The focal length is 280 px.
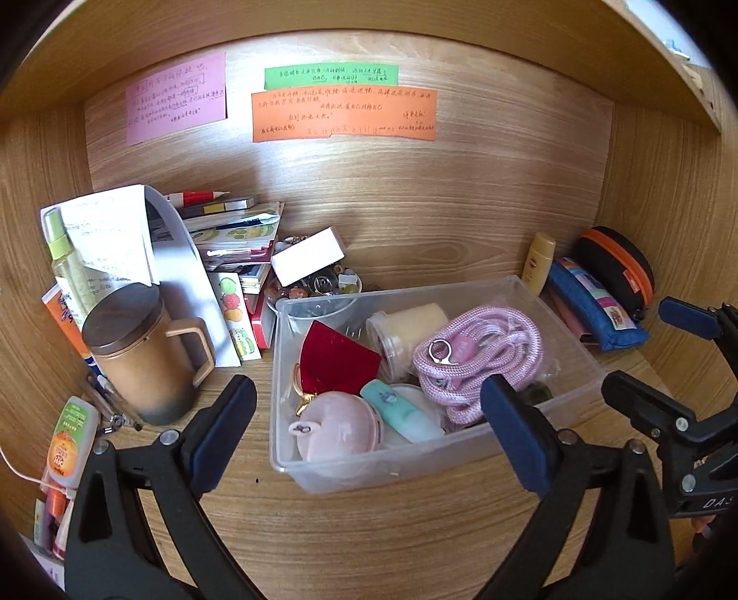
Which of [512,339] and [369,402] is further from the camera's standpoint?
[512,339]

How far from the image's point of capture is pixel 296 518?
6.23 inches

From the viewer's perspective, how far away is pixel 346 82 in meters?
0.239

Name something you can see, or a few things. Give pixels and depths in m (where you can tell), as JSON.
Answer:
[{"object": "clear plastic bin", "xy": [572, 333]}, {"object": "pink round case", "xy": [342, 429], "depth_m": 0.167}, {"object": "white box", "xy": [309, 256], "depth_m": 0.276}, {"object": "brown lidded mug", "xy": [143, 365], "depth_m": 0.169}, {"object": "mint tube", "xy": [397, 406], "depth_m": 0.195}, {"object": "pink rope lanyard", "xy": [480, 351]}]

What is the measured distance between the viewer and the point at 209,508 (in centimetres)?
15.1

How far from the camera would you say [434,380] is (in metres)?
0.203

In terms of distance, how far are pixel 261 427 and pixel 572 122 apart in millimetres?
547

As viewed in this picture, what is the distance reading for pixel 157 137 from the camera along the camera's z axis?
0.228m

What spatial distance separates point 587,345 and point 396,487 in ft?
1.037

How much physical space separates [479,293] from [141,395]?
347mm

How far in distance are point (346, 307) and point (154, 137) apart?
31.6cm

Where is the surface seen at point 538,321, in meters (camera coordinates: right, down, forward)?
(0.176, 0.024, 0.254)

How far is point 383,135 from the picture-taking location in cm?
28.3

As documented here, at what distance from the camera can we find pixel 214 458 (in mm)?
66

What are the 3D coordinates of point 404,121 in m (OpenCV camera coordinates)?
(0.041, -0.200, 0.275)

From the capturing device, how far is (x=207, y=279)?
0.214 meters

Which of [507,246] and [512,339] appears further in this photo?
[507,246]
